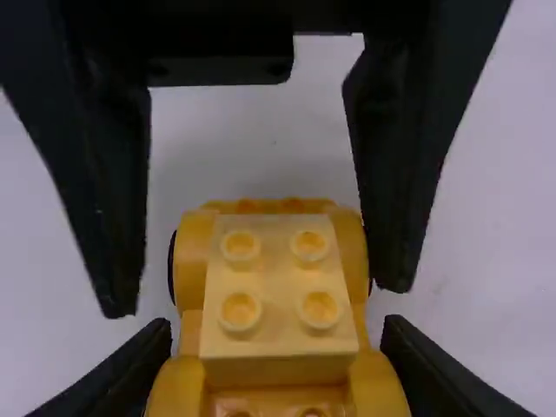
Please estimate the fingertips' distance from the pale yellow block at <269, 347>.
0.026m.
